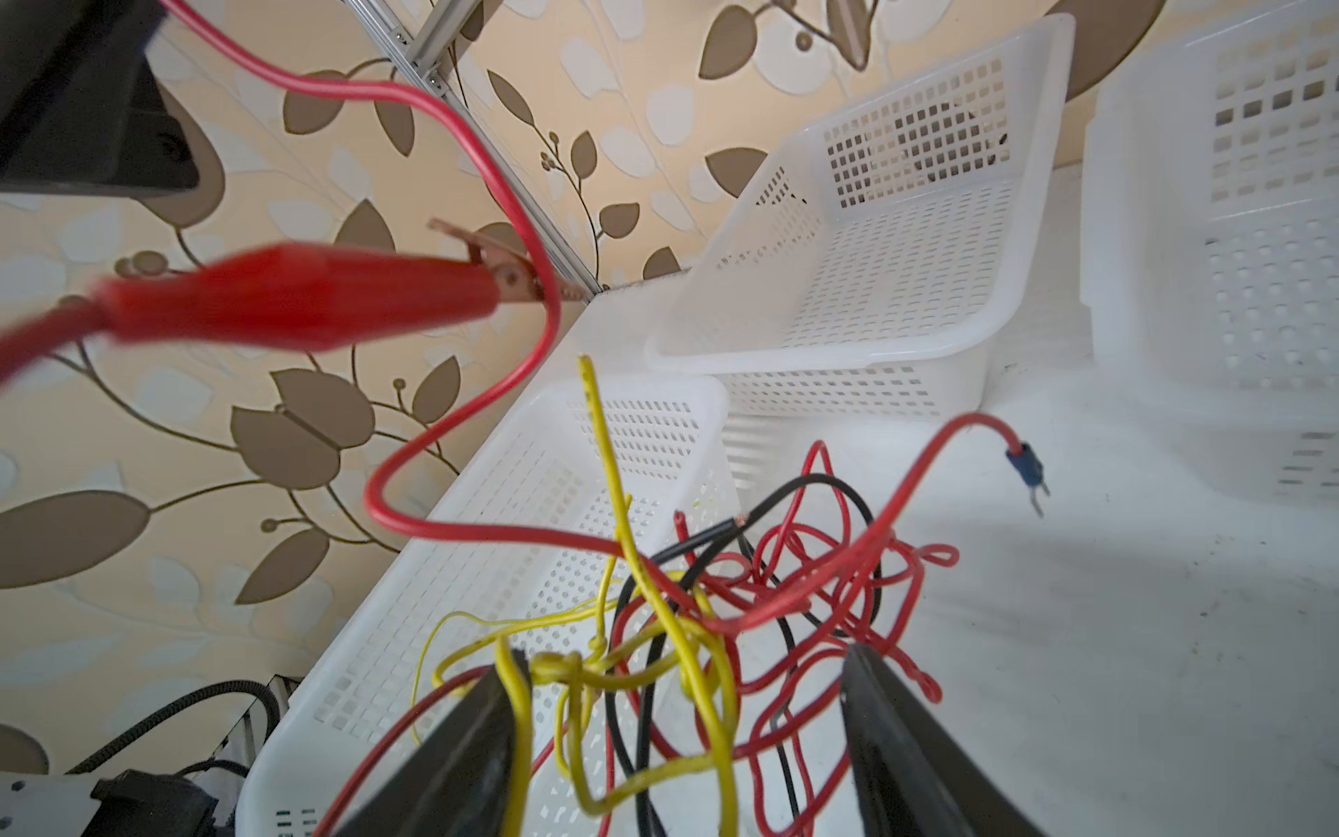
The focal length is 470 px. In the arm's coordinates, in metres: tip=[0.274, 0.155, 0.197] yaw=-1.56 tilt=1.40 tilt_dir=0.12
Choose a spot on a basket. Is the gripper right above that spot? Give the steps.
Basket: at (1211, 169)
Where the gripper would land: below the image
Offset right in the image ≈ 0.288 m
Offset up in the image ≈ 0.256 m
Image right, in the arm's axes = (cos(yaw), sin(yaw)) = (cos(-1.56), sin(-1.56)) = (0.011, -1.000)
Image up, in the arm's axes = (-sin(yaw), cos(yaw)) = (1.000, 0.011)
Move = offset right × image right + offset up × image up = 0.288 × (0.011, -1.000) + 0.256 × (1.000, 0.011) = (0.259, -0.285) m
New position = tip + move = (0.274, 0.155) + (0.259, -0.285) = (0.533, -0.130) m
Length of the move = √(0.259² + (-0.285)²) = 0.385 m
Lined up (within 0.02 m)? 0.385 ≥ 0.02, so no
